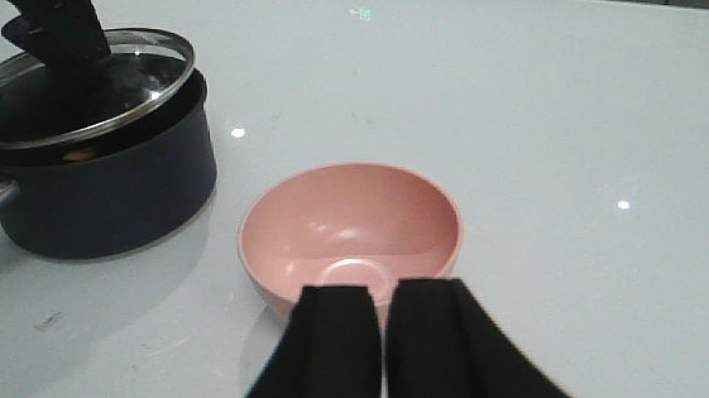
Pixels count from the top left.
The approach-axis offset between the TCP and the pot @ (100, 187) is 0.270 meters.
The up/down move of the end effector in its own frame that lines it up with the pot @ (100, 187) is 0.088 meters down.
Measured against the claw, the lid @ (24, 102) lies left.
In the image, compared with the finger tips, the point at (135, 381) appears lower.
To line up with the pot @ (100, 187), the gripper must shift left.
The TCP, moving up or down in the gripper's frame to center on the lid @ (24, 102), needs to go 0.047 meters down.
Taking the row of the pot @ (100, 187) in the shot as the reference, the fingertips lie below it.
